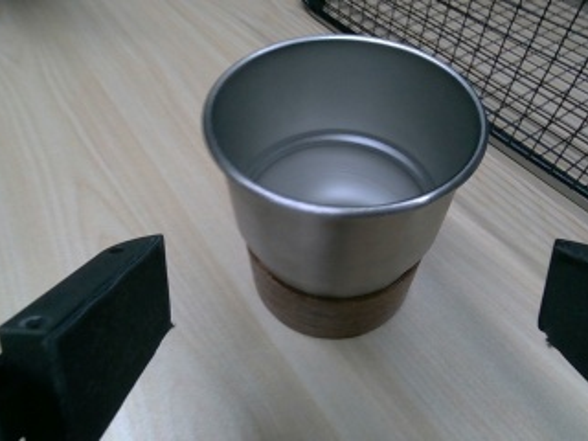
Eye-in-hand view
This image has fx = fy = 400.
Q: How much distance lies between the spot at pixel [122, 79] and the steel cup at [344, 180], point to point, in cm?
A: 19.0 cm.
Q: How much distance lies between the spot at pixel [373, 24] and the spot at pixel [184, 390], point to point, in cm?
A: 28.4 cm.
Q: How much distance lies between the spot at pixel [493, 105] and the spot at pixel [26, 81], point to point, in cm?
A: 30.3 cm.
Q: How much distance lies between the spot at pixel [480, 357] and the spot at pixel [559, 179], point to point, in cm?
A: 11.0 cm.
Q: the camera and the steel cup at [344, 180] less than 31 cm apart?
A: Yes.
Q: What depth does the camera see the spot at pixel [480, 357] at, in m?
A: 0.151 m.
